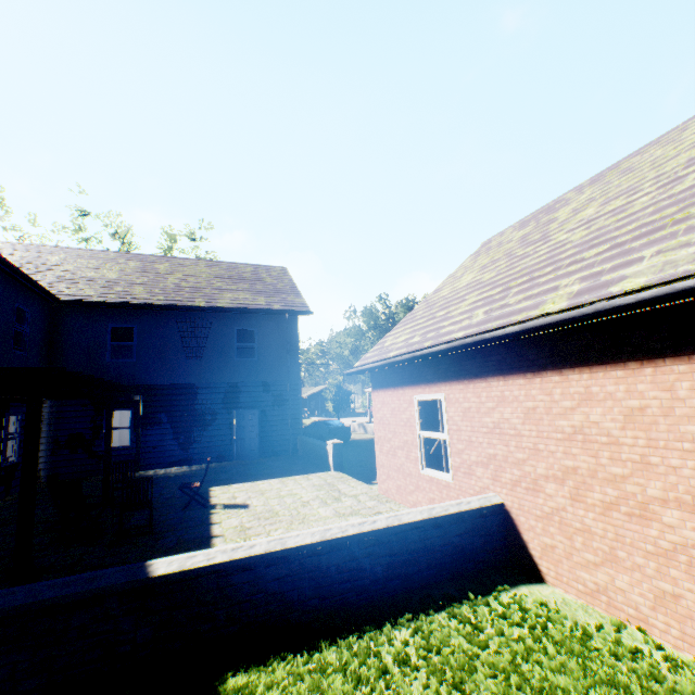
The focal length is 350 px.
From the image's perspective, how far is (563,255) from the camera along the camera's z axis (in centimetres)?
557

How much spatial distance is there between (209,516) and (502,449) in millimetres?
6384

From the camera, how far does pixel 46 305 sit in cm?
1327

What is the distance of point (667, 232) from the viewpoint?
3854 millimetres

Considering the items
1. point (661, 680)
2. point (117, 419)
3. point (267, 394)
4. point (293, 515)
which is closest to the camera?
point (661, 680)

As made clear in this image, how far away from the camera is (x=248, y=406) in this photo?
52.6 feet

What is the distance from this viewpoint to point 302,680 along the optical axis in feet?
10.1

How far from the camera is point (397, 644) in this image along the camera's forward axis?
3.35 meters

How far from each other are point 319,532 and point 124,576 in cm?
202

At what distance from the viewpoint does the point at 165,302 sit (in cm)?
1534

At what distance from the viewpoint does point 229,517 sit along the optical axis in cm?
760

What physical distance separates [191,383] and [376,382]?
9862mm

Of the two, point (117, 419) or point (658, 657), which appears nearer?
point (658, 657)

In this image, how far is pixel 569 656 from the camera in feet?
10.2

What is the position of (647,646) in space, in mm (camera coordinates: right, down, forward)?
(2855, 2845, 3305)

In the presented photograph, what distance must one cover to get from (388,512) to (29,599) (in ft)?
19.0

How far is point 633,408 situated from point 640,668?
7.38 ft

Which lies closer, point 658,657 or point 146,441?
point 658,657

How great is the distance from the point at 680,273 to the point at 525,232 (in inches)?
261

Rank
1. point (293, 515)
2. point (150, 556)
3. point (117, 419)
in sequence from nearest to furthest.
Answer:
point (150, 556) → point (293, 515) → point (117, 419)

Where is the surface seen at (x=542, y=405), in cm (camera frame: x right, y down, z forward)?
(258, 77, 460)

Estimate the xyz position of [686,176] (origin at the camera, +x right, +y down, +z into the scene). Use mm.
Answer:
(4700, -2369, 4812)

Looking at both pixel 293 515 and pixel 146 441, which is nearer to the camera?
pixel 293 515
